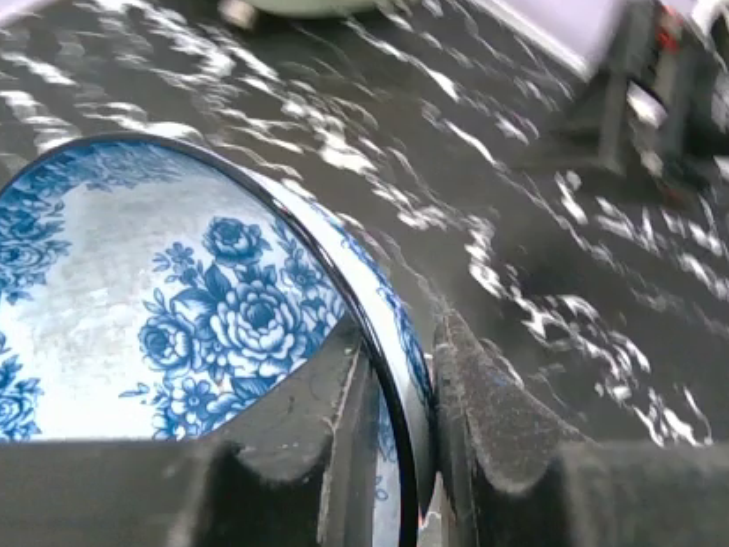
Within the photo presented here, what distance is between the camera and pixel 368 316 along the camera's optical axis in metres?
0.114

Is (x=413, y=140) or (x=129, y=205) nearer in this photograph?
(x=129, y=205)

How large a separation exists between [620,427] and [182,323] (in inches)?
15.09

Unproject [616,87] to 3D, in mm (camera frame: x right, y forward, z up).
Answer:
(135, 356, 99)

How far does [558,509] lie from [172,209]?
133 mm

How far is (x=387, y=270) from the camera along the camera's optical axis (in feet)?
1.652

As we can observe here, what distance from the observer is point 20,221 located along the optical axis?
15.6 centimetres

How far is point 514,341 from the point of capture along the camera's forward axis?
0.489 m

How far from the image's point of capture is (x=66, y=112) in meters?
0.535

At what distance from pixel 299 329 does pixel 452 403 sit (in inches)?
2.69

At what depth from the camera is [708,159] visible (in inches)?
14.57

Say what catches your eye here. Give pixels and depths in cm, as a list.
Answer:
- held bowl (235, 311): 16.3 cm

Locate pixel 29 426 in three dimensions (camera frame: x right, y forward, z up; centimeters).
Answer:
(-7.4, 16.1, -3.4)

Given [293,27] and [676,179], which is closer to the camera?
[676,179]

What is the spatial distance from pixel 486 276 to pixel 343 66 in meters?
0.223

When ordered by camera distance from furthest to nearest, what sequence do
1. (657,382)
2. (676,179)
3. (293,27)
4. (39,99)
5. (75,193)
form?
(293,27) → (39,99) → (657,382) → (676,179) → (75,193)

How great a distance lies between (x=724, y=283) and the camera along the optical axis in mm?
529

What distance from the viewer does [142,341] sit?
16.9 cm
